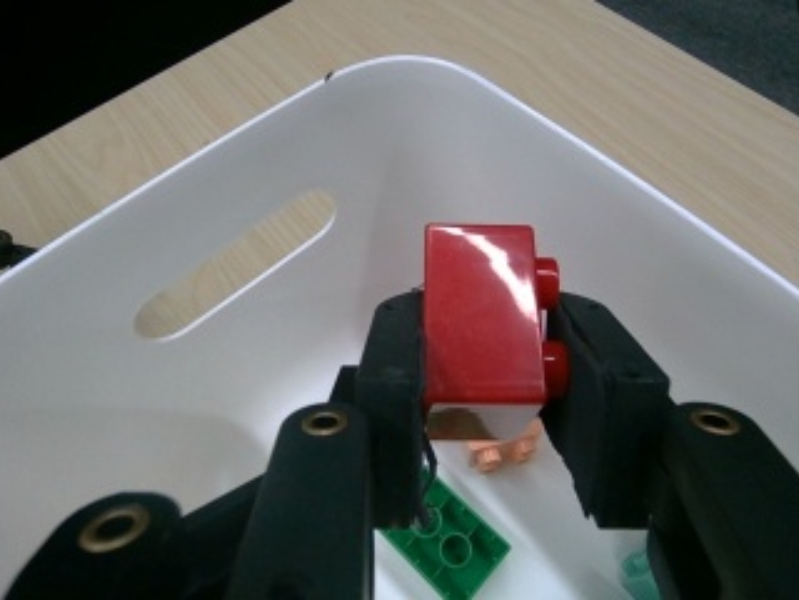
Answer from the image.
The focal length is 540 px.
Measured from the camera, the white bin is 15.6 centimetres away.
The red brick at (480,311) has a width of 2.1 centimetres.
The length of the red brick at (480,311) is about 4.0 centimetres.
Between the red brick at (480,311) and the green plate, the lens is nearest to the red brick.
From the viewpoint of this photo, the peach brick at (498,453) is 24.2 centimetres away.
